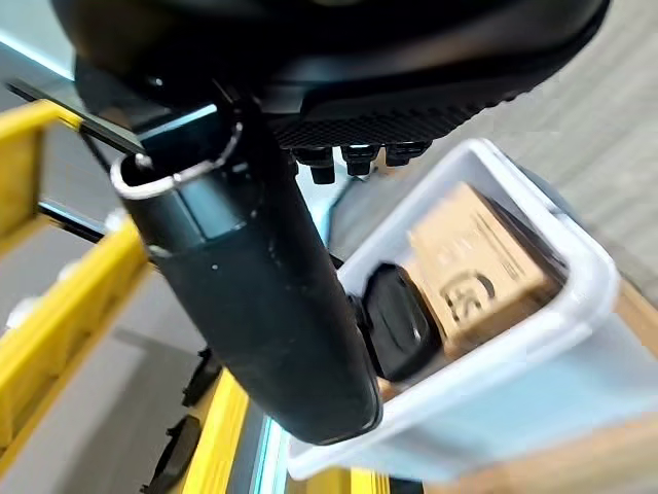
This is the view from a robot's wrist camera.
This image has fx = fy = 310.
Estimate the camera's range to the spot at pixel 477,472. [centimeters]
44.4cm.

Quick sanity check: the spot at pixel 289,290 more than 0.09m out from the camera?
Nope.

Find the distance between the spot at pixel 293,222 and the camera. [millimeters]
63mm.

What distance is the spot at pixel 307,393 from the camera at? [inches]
3.0in.

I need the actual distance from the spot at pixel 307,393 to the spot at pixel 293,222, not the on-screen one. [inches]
1.7in.

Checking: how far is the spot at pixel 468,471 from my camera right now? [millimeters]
442mm.

